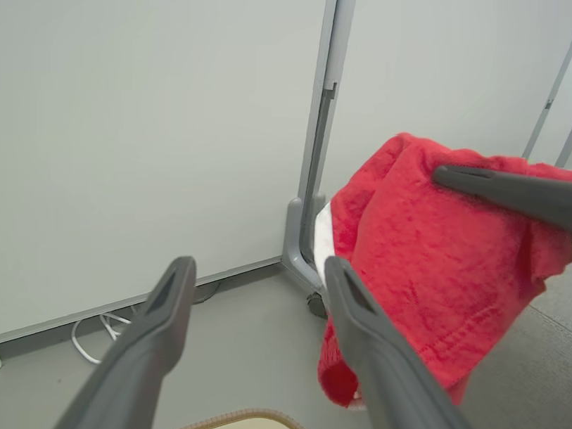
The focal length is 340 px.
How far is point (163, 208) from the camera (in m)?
0.661
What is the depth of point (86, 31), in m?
0.467
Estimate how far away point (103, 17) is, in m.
0.470
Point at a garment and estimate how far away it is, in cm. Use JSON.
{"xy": [454, 259], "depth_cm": 16.4}
